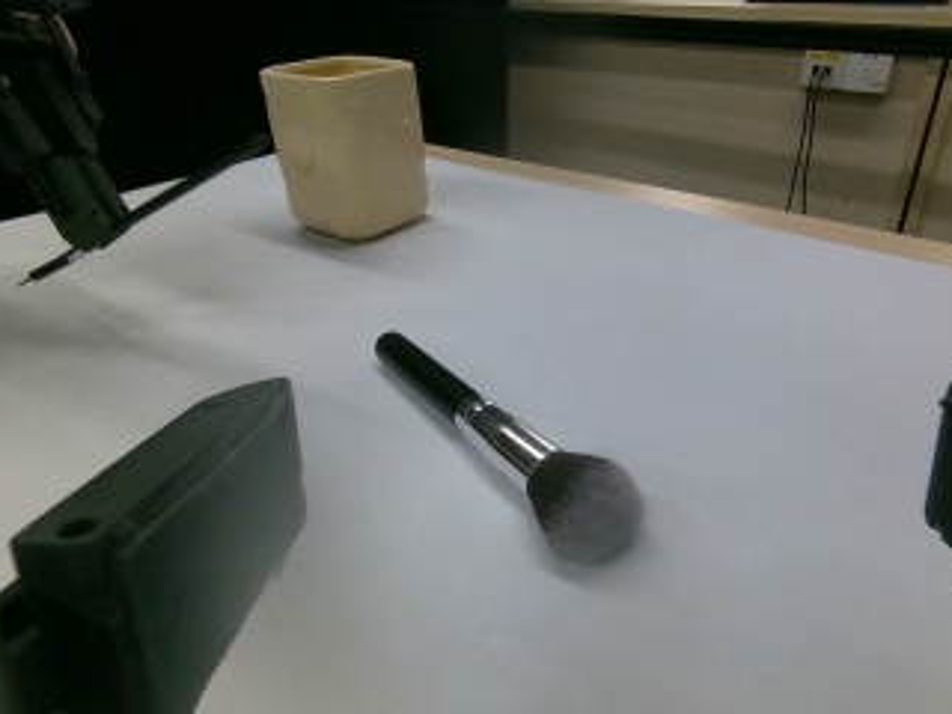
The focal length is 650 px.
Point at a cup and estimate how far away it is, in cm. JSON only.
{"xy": [343, 102], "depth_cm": 39.8}
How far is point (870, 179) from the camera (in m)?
1.374
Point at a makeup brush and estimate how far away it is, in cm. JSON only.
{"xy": [581, 489], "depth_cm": 20.3}
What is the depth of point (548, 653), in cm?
18.3
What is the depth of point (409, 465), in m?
0.253
